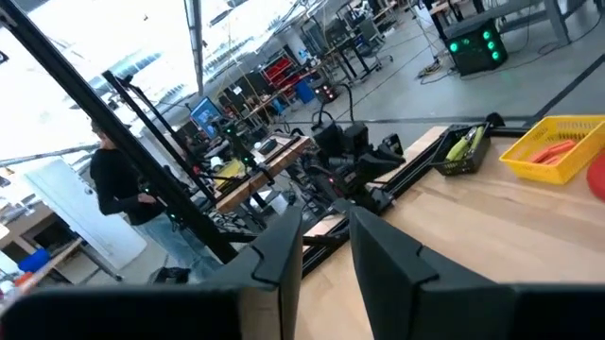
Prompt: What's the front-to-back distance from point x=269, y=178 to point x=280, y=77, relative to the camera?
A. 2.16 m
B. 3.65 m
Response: B. 3.65 m

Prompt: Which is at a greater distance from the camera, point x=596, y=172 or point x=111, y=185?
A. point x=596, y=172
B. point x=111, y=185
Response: B. point x=111, y=185

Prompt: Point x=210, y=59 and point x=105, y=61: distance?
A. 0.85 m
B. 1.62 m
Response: B. 1.62 m

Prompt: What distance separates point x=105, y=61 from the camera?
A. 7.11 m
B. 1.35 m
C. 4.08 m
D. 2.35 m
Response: C. 4.08 m

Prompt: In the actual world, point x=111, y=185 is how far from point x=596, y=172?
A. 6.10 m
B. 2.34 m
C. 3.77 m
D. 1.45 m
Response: B. 2.34 m

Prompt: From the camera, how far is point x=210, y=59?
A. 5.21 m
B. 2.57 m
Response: A. 5.21 m

